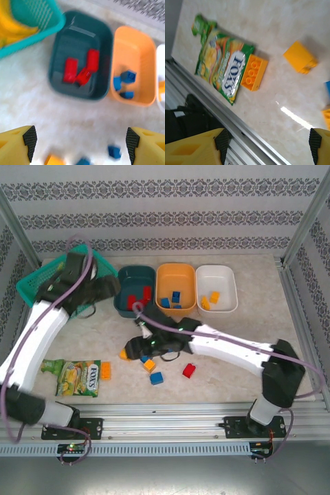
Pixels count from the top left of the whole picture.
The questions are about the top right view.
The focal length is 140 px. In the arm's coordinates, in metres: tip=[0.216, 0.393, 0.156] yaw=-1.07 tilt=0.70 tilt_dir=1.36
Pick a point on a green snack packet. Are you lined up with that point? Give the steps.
Green snack packet: pixel (223, 68)
Going straight down, the gripper lands at: (317, 104)
Gap right in the picture ≈ -0.190 m
Gap up in the picture ≈ 0.064 m
Picture right, in the arm's axes = (cos(yaw), sin(yaw)) = (cos(-1.07), sin(-1.07)) = (0.480, -0.877)
Picture up, in the arm's axes = (-sin(yaw), cos(yaw)) = (0.877, 0.480)
Move = gap right × picture right + gap up × picture up = -0.190 × (0.480, -0.877) + 0.064 × (0.877, 0.480) = (-0.035, 0.197) m
Goal = tip + move = (0.216, 0.393) + (-0.035, 0.197) = (0.181, 0.590) m
Length of the move = √((-0.035)² + 0.197²) = 0.200 m
Lined up (within 0.02 m)? 0.200 ≥ 0.02, so no
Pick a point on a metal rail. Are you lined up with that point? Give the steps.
Metal rail: pixel (227, 117)
Going straight down, the gripper lands at: (317, 104)
Gap right in the picture ≈ -0.222 m
Gap up in the picture ≈ -0.053 m
Picture right, in the arm's axes = (cos(yaw), sin(yaw)) = (cos(-1.07), sin(-1.07)) = (0.480, -0.877)
Picture up, in the arm's axes = (-sin(yaw), cos(yaw)) = (0.877, 0.480)
Move = gap right × picture right + gap up × picture up = -0.222 × (0.480, -0.877) + (-0.053) × (0.877, 0.480) = (-0.153, 0.169) m
Goal = tip + move = (0.216, 0.393) + (-0.153, 0.169) = (0.063, 0.562) m
Length of the move = √((-0.153)² + 0.169²) = 0.228 m
Lined up (within 0.02 m)? 0.228 ≥ 0.02, so no
